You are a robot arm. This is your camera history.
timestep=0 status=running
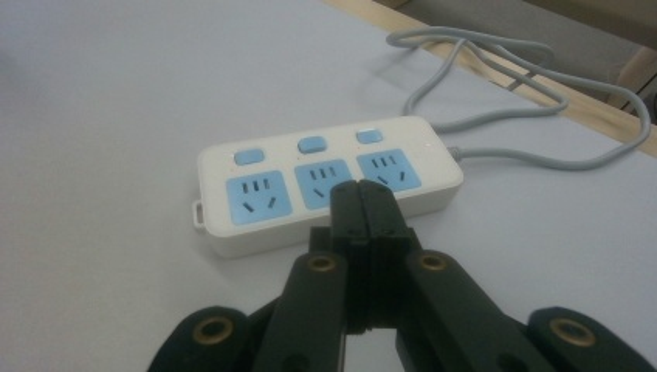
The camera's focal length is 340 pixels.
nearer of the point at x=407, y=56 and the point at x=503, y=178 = The point at x=503, y=178.
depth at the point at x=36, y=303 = 180 mm.
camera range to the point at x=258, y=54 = 339 mm.
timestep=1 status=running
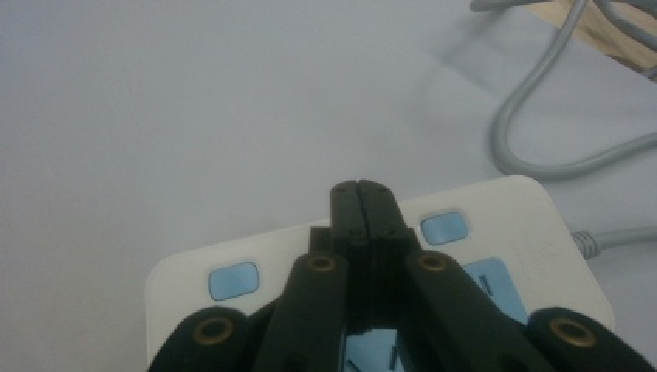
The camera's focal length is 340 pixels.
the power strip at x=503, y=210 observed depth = 139 mm.
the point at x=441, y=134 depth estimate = 189 mm.
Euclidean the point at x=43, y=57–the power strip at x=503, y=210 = 266 mm.
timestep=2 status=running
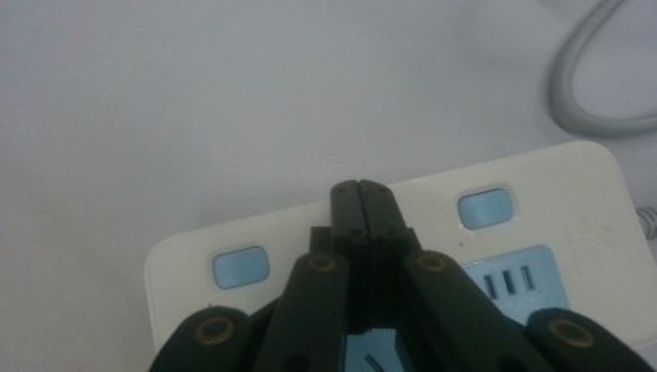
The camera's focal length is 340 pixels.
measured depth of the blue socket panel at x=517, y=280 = 110 mm.
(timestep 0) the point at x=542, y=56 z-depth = 343 mm.
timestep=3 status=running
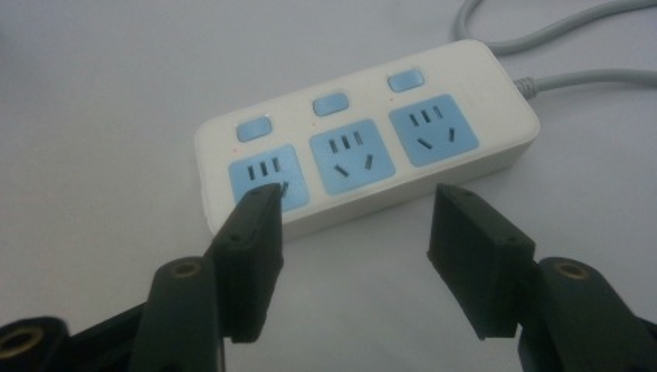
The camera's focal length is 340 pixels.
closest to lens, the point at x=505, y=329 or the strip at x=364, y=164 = The point at x=505, y=329.
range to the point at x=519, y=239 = 70 mm.
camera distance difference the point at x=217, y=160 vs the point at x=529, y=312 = 103 mm.
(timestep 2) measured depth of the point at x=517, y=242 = 112 mm.
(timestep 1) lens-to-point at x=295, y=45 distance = 212 mm.
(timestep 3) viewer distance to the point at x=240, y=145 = 172 mm.
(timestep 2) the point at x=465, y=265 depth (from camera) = 110 mm.
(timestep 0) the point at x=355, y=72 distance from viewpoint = 335 mm.
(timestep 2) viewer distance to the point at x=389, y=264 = 78 mm.
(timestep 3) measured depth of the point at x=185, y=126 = 217 mm.
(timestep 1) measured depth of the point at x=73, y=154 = 175 mm.
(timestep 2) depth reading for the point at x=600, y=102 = 149 mm.
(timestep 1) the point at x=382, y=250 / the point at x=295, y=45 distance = 172 mm.
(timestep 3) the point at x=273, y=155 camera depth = 168 mm.
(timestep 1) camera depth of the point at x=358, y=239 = 80 mm.
